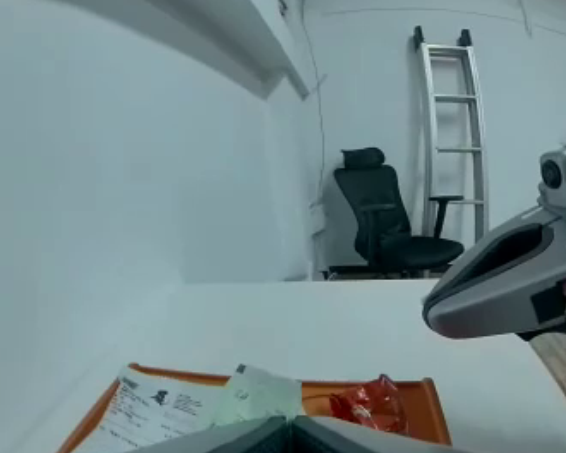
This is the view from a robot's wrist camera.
camera to pixel 295,157 longer than camera to the white sheet at 160,405? (Y/N)
Y.
Which is at a greater distance from the camera, the red packet at 371,402 or pixel 90,345?
pixel 90,345
Compare pixel 319,410 with pixel 506,337: which one is closer to the camera?
pixel 319,410
What is the distance between the camera and pixel 304,337 (cm)? Leave out the unit.
32.6
How distant is the white sheet at 160,405 from pixel 304,337 (cm)? Leave out the unit.
21.9
Please tell me the depth of pixel 431,364 as seen from the camera. Answer in cm. Leave out the unit.
24.3
